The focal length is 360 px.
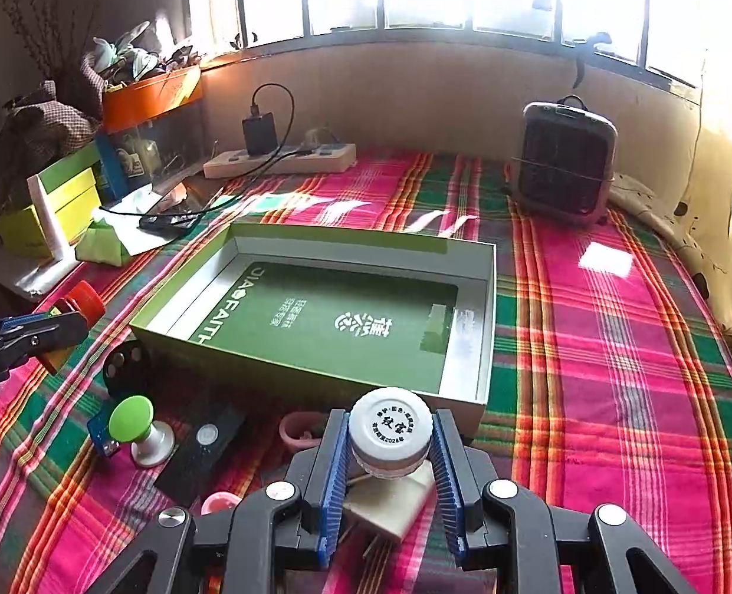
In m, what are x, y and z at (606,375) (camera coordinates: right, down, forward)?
(0.163, 0.050, 0.204)

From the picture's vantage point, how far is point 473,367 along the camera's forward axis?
0.220 meters

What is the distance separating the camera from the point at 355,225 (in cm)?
37.6

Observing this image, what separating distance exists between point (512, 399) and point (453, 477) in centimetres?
14.1

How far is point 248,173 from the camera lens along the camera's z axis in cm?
52.9

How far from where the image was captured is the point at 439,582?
123 millimetres

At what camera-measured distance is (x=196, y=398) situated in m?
0.215

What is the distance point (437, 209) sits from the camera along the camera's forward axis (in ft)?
1.307

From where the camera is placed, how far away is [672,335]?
225 mm

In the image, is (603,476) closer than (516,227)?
Yes

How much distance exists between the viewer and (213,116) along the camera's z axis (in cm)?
66.2

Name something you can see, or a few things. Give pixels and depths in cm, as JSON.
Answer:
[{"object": "heater", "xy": [563, 162], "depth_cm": 33.4}, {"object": "green-topped stamp", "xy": [133, 421], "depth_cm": 16.8}, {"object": "small white jar", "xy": [389, 433], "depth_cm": 10.7}, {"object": "white charger", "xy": [389, 504], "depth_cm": 14.1}, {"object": "black remote", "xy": [200, 454], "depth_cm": 16.1}]

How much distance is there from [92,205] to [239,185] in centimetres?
30.9

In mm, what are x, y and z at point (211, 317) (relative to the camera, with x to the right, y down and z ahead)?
(-124, 15, 273)

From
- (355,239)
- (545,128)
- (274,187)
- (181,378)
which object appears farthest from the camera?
(274,187)

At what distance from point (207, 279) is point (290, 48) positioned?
0.497 m

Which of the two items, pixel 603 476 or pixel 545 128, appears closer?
pixel 603 476

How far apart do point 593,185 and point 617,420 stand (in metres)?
0.267
